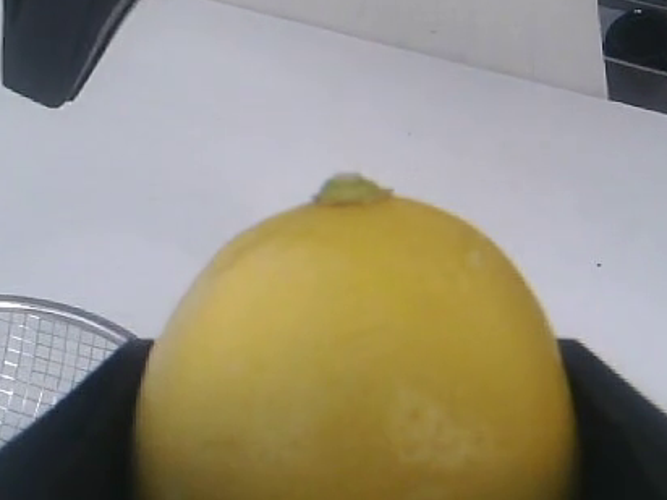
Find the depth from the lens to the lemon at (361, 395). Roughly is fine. 84 millimeters.
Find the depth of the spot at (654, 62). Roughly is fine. 2344 millimeters.
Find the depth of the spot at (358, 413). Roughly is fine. 83 millimeters.
